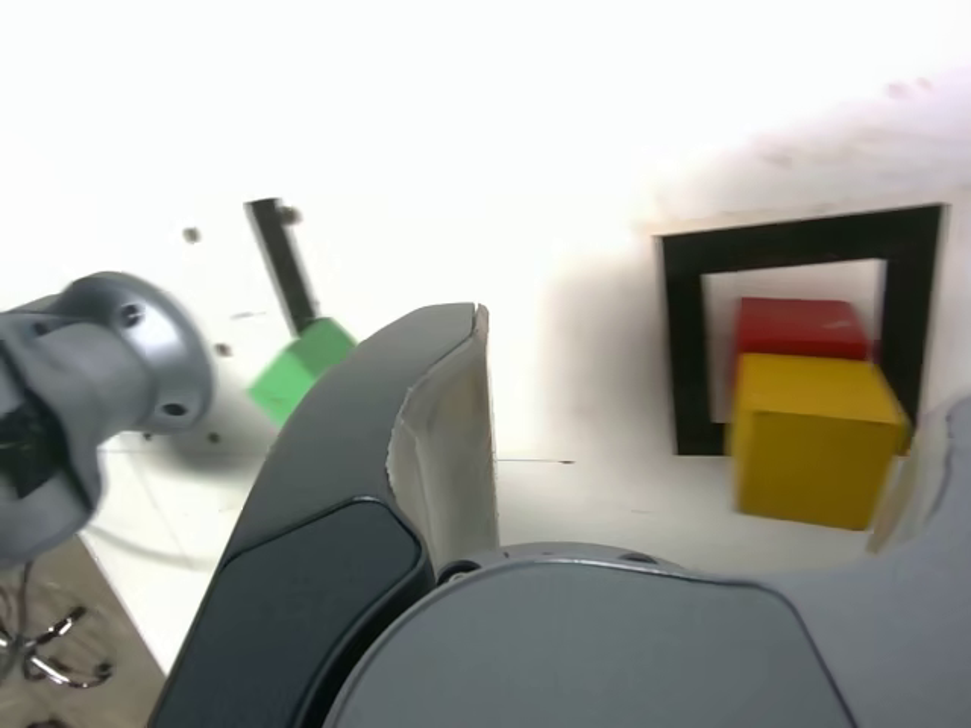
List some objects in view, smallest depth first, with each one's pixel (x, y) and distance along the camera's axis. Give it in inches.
- yellow cube: [812, 440]; 6.8 in
- red cube: [780, 326]; 8.4 in
- green cube: [285, 381]; 11.0 in

